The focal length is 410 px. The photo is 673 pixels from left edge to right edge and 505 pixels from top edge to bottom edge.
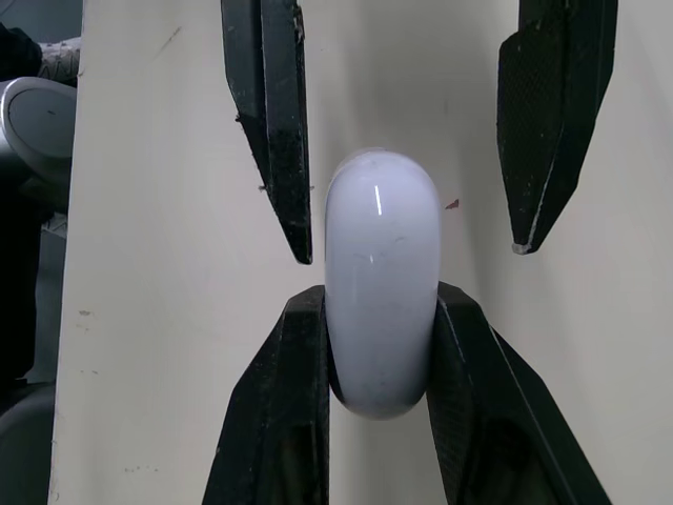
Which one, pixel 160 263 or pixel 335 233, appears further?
pixel 160 263

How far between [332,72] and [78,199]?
0.405 ft

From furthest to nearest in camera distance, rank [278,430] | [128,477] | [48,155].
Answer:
[48,155]
[128,477]
[278,430]

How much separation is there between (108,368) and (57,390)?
0.83 inches

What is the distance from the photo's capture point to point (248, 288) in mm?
166

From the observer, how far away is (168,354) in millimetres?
161

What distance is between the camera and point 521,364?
65 millimetres

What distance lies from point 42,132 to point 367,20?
0.27 metres

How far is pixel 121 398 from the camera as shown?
157mm

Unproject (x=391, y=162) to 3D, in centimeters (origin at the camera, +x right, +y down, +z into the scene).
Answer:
(0.9, -1.6, 7.1)

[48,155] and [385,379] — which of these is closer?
[385,379]

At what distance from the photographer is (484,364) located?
0.210 feet

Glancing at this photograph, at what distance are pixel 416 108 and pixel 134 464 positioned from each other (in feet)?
0.60

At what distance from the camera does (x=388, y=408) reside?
75 mm

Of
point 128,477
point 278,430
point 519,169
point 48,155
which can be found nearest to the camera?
point 278,430

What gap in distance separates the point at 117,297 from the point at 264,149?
0.385ft

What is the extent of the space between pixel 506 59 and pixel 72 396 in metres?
0.19

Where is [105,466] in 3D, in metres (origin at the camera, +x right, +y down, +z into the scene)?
(-0.087, 0.079, 0.152)

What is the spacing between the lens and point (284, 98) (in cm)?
7.7

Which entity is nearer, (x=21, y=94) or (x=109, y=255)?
(x=109, y=255)

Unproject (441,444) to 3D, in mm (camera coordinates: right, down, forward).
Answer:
(19, 34, 73)

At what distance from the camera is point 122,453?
15.3 cm

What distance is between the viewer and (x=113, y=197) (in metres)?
0.17
